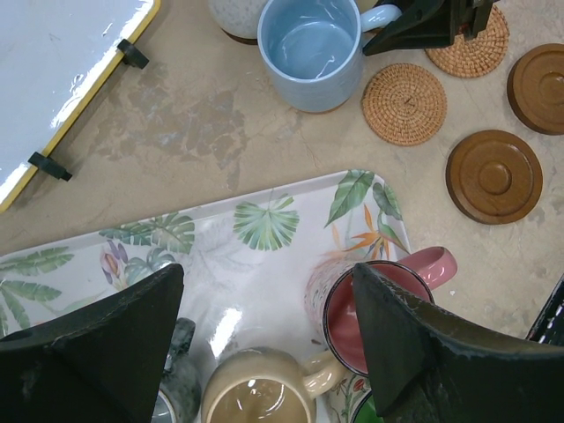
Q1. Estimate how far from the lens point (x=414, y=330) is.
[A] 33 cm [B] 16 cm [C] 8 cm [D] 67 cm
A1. C

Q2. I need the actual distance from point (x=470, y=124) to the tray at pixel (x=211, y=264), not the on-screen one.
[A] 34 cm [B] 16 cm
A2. A

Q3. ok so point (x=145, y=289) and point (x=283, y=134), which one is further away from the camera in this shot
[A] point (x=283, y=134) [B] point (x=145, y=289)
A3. A

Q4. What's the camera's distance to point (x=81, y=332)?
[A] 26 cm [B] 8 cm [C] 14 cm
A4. B

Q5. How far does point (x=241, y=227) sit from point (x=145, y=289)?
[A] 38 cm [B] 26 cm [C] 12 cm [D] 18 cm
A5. B

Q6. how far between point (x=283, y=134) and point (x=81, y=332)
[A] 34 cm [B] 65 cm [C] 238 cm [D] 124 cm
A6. A

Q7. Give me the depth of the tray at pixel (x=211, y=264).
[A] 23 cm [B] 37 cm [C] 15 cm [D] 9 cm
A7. B

